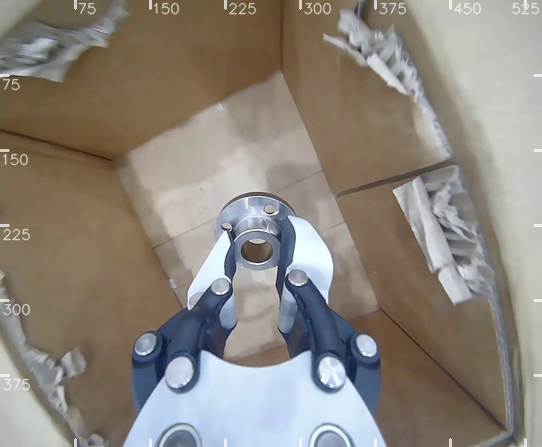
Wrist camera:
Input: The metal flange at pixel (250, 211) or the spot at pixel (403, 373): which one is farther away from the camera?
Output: The spot at pixel (403, 373) is further.
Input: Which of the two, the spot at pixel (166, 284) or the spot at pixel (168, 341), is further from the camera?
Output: Looks like the spot at pixel (166, 284).
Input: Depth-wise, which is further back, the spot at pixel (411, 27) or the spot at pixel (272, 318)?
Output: The spot at pixel (272, 318), I'd say.
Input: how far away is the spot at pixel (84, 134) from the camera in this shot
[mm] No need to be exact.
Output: Approximately 175 millimetres.
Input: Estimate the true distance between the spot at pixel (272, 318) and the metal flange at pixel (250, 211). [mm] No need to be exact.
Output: Estimated: 172 millimetres.
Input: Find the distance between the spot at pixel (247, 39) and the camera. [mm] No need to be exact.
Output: Around 152 millimetres.
